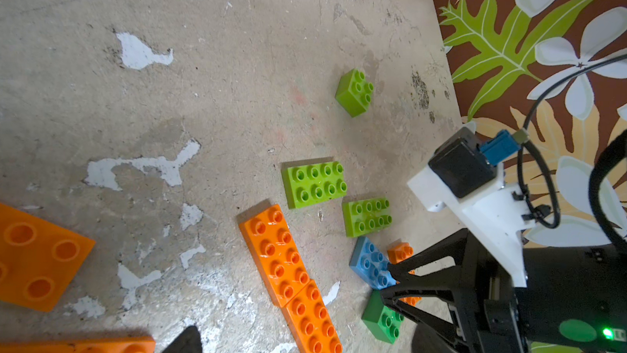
In which direction, left or right, would the orange brick located at (x=12, y=259) travel across the frame if it were taken away from the middle?
A. right
B. left
B
A bar sliding in from the left side of the image would reach which one last, the orange brick located at (x=12, y=259) or the blue brick located at (x=368, y=262)?
A. the blue brick
B. the orange brick
A
If a photographer sorted just the orange brick located at (x=12, y=259) and the lime brick located at (x=314, y=183) into near and far layers, would the lime brick located at (x=314, y=183) go in the background or the foreground?
A. the background
B. the foreground
A
Applying a synthetic depth-of-field filter focused right near the lens, which would lose less detail, the orange brick located at (x=12, y=259) or the lime brick located at (x=314, y=183)?
A. the orange brick
B. the lime brick
A
